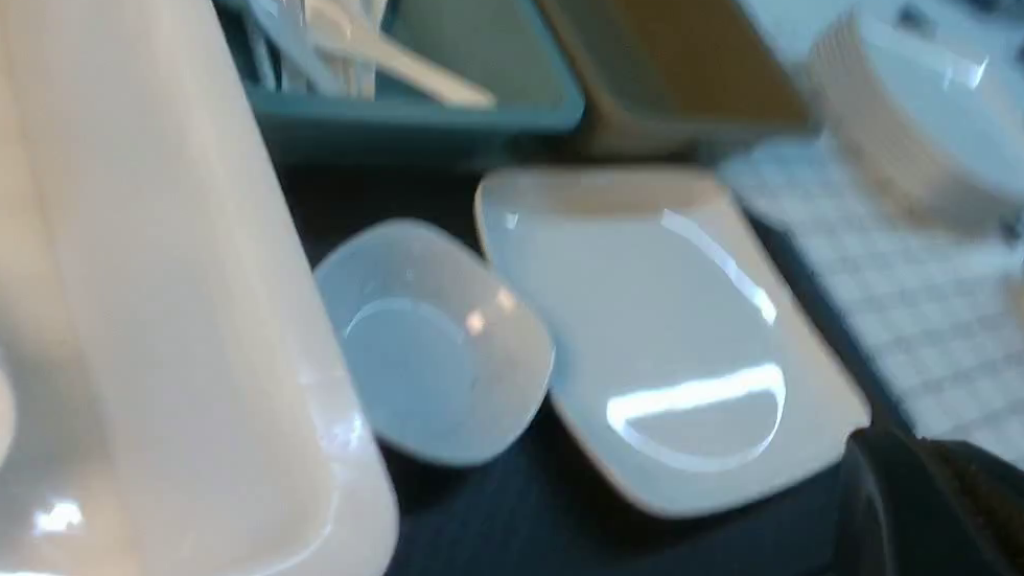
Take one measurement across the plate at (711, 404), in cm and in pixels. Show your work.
Real size: about 23.5 cm
Edge pixels: (554, 169), (769, 494)
Size in the image = sqrt((769 - 554)^2 + (494 - 169)^2) = 390 px
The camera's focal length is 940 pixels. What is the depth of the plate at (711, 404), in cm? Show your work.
Distance from the camera = focal length * real size / size in the image = 940 * 23.5 / 390 = 56.6 cm
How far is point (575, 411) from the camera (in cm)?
50.4
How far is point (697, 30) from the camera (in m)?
0.78
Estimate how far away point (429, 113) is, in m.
0.47
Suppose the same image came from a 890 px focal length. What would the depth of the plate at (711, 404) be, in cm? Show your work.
Distance from the camera = focal length * real size / size in the image = 890 * 23.5 / 390 = 53.6 cm
